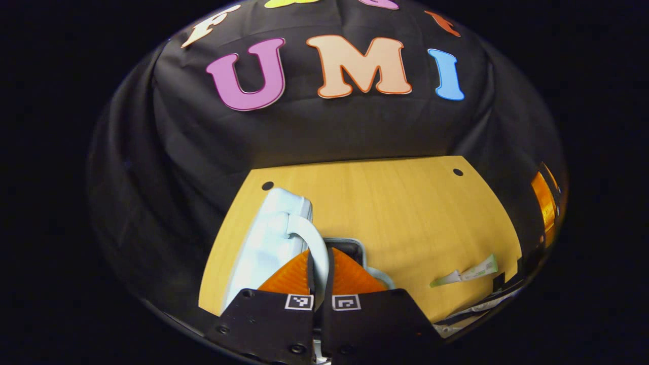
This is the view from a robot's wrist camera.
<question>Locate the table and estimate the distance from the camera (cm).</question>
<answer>x=405, y=213, 45.8 cm</answer>
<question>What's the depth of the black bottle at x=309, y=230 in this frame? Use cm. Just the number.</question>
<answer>Black bottle not found</answer>
